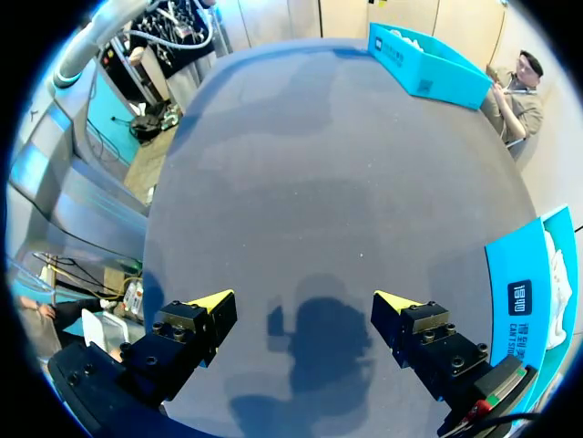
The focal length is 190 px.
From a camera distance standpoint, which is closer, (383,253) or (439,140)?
(383,253)

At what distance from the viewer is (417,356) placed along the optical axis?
0.054 m

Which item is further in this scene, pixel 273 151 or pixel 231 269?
pixel 273 151

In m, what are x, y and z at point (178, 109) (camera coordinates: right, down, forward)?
(-1.489, -1.358, 1.609)

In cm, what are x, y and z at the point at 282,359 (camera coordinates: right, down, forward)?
(-2.9, 18.3, 21.2)

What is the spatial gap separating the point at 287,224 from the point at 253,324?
5.97 inches

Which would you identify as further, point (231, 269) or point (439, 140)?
point (439, 140)

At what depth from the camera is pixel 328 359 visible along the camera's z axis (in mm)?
207

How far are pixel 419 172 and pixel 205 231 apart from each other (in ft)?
1.248

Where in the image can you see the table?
[301, 164]

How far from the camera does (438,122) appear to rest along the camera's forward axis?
12.94 inches

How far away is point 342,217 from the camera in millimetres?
272

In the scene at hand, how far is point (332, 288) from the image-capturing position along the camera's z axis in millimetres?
240

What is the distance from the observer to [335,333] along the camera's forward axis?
22.0 cm

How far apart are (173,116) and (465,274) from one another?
8.580 feet

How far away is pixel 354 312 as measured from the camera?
0.226 meters

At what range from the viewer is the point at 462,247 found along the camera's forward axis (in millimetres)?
235

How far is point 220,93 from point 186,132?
172 millimetres
